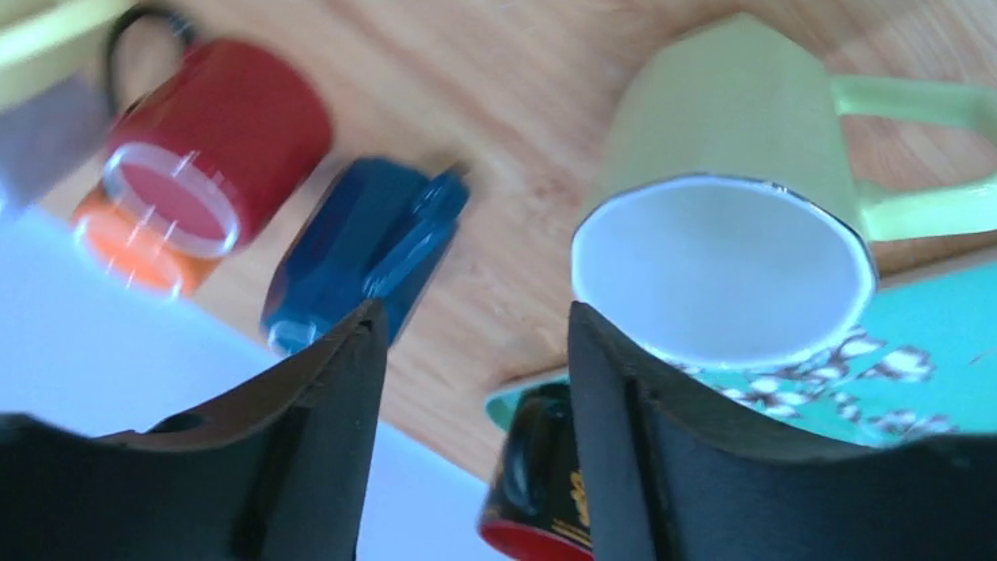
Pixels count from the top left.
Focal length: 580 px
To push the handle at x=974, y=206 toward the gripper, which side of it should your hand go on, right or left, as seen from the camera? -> right
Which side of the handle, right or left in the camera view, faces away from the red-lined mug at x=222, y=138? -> right
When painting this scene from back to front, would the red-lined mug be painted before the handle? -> yes
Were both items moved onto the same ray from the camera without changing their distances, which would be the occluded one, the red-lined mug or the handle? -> the red-lined mug
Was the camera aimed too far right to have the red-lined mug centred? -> yes
